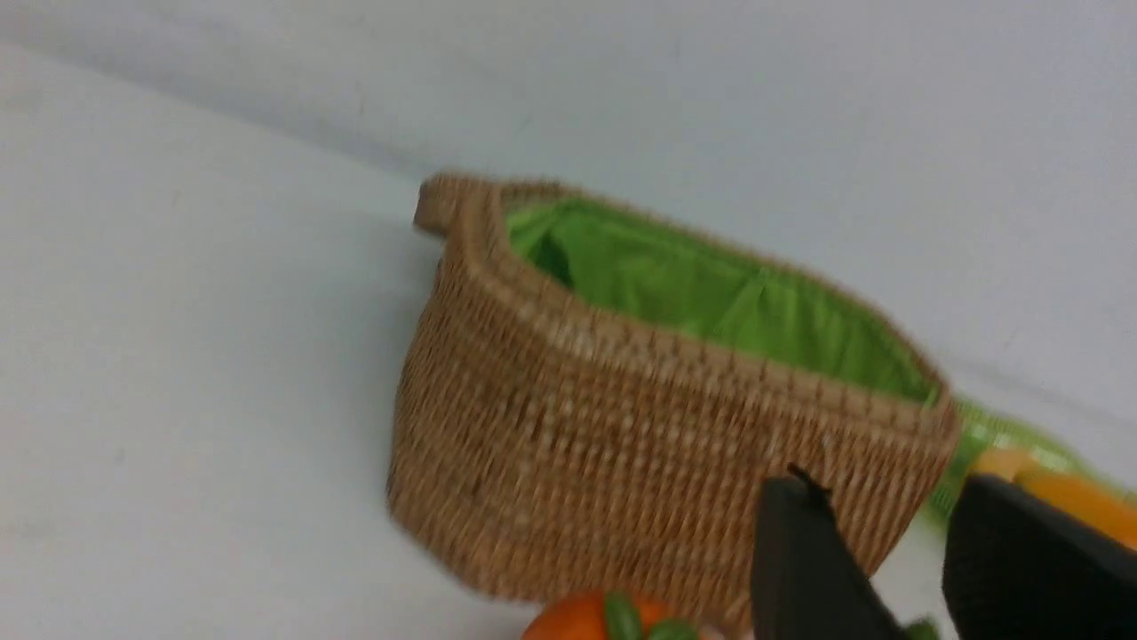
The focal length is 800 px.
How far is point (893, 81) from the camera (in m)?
0.735
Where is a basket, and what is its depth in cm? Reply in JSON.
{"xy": [598, 428], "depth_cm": 31.9}
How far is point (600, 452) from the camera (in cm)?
32.4
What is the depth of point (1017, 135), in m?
0.767
